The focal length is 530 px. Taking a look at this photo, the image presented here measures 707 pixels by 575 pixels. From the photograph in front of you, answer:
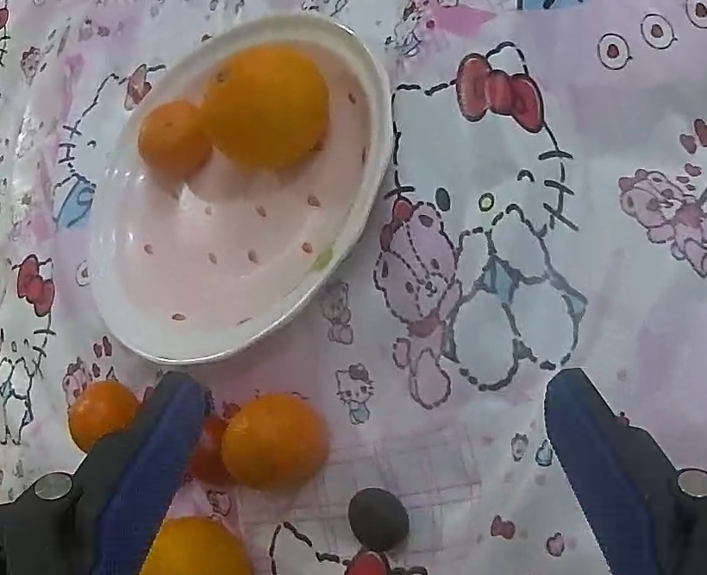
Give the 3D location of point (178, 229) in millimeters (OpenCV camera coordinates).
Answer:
(-101, -32, 294)

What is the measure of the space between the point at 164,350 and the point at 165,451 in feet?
0.522

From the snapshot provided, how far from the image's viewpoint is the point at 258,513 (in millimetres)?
223

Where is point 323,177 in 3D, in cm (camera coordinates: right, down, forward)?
(-1.5, -5.3, 25.3)

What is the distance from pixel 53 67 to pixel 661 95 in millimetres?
471

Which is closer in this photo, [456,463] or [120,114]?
[456,463]

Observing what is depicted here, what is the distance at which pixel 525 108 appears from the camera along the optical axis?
0.197 m

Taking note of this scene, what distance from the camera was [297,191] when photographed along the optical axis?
0.855ft

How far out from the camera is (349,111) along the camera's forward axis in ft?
0.817

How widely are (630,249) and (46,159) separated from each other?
384mm

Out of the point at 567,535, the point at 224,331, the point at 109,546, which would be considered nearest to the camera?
the point at 109,546

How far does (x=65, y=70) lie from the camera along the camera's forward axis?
0.378 m

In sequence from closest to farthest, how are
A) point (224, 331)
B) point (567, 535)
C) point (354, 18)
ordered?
point (567, 535), point (224, 331), point (354, 18)

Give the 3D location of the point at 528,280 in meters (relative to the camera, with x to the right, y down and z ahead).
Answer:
(0.064, -0.002, 0.187)

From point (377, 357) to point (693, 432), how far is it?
0.122 meters

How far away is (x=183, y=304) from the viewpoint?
0.883ft

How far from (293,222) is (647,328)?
16.7cm

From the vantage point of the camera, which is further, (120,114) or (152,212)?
(120,114)

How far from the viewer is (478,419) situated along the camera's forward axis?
183 mm

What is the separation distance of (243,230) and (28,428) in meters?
0.196

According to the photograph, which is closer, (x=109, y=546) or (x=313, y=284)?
(x=109, y=546)

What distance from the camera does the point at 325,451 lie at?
0.207 m

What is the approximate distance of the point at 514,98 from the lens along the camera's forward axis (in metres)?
0.197
